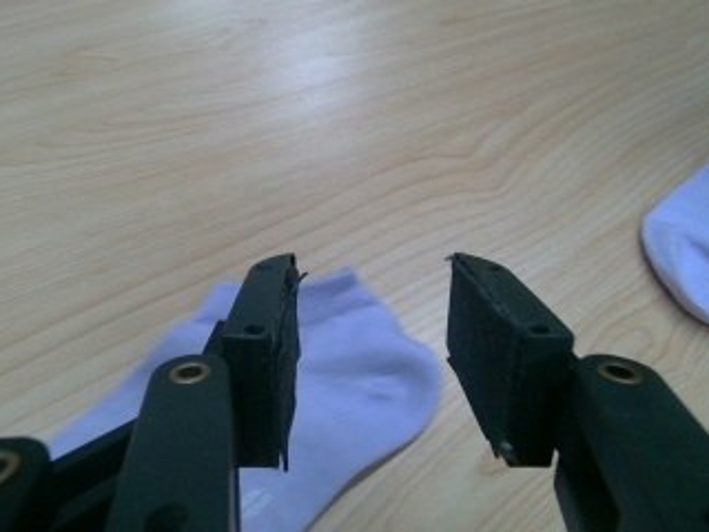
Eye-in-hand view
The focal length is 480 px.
If I'm looking through this camera, how far away is pixel <216, 211>? Answer: 22.0 centimeters.
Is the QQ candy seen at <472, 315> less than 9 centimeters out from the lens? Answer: The camera can't see the QQ candy from here.
What depth would a depth sensor at the camera report for pixel <537, 193>? Answer: 25.2 centimeters.
Checking: how far is the sock seen at <357, 377> from my camera right now? Answer: 18.1 centimeters.
